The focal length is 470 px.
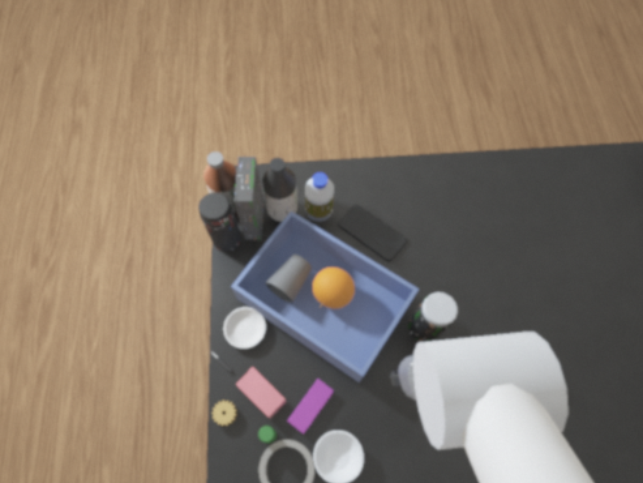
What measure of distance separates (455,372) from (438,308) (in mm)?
418

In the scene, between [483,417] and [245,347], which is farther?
[245,347]

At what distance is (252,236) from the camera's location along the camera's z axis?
39.51 inches

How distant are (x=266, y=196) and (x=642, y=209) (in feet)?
2.71

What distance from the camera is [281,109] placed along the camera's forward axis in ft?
7.70

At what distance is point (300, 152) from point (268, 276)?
135.6cm

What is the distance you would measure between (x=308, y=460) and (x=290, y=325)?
239mm

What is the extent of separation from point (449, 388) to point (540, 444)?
7.9 centimetres

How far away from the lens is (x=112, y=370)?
178.9 centimetres

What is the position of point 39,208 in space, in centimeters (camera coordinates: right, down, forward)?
(-129.4, -15.4, 208.9)

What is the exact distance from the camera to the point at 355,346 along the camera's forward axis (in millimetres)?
920

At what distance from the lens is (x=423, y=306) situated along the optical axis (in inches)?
32.53

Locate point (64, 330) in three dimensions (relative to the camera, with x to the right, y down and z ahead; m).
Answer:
(-1.056, 0.366, 1.851)

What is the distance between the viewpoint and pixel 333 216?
1046mm

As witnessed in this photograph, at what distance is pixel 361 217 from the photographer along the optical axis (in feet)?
3.40

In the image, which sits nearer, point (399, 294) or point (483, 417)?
point (483, 417)

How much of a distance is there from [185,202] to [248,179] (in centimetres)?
132.0

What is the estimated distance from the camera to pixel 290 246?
1010 mm

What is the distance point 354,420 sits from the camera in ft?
2.83

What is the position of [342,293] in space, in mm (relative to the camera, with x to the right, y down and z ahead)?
(39, 98, 888)
